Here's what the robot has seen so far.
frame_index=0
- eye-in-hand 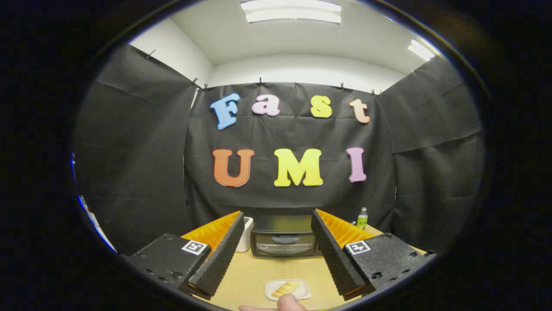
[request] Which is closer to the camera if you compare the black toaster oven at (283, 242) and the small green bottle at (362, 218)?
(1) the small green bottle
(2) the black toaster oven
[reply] 2
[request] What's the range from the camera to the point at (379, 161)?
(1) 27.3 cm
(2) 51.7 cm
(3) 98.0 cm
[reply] 3
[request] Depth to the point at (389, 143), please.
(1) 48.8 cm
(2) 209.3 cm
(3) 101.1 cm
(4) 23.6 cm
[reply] 3
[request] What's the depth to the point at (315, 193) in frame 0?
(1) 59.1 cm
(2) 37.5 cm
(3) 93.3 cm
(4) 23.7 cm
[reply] 3
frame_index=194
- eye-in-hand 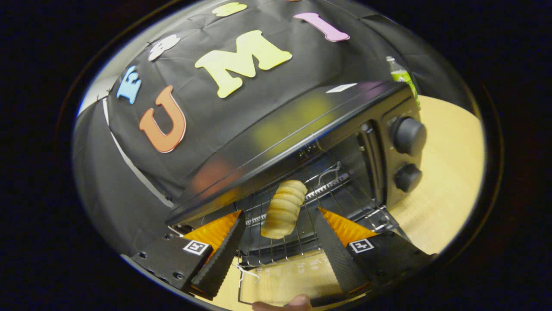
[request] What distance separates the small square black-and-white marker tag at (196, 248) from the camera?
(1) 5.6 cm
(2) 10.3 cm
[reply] 1
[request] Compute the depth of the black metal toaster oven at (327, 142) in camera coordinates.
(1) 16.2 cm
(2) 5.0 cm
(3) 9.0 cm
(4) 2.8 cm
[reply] 3
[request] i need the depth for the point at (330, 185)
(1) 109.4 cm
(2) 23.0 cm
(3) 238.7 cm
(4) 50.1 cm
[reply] 2
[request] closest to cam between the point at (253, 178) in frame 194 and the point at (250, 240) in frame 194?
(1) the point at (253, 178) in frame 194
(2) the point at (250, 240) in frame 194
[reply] 1
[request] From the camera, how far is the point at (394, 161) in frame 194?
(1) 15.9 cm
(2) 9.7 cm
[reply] 2
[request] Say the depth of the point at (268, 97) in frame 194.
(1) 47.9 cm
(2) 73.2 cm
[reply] 1
